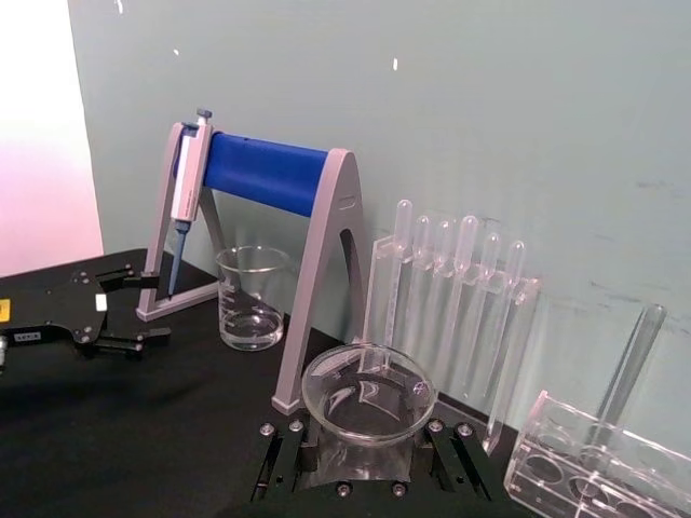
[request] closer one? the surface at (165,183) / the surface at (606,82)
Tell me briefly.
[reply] That would be the surface at (606,82).
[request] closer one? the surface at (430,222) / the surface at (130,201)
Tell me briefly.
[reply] That would be the surface at (430,222).
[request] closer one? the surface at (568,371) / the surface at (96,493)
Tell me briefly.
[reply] That would be the surface at (96,493).
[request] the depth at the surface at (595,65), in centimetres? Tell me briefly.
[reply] The surface at (595,65) sits about 33.6 centimeters away.
